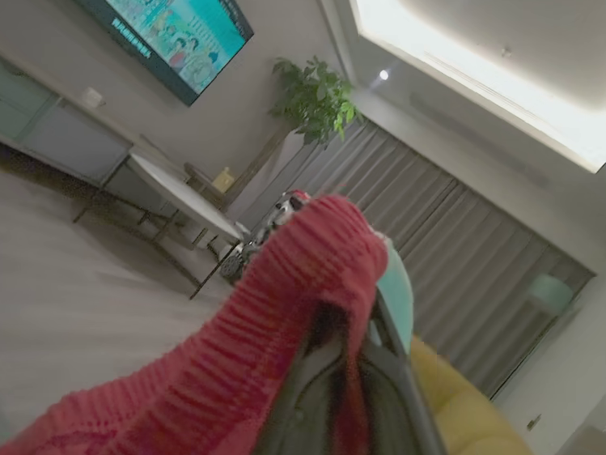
Report the depth value at the surface at x=105, y=176. (Unit: meters)
2.56 m

Tell me the distance from the viewpoint to the surface at x=307, y=6. (Unit: meters)
3.31 m

For the log: distance between the surface at x=307, y=173 and the surface at x=105, y=176 (meters)?
2.22 m

What is the distance between the camera and the surface at x=406, y=82 (meters)?
3.98 m

The surface at x=19, y=91 or the surface at x=493, y=58, which one's closer?
the surface at x=19, y=91

What depth would a depth sensor at the camera report for the surface at x=307, y=173 (meters)?
4.39 m

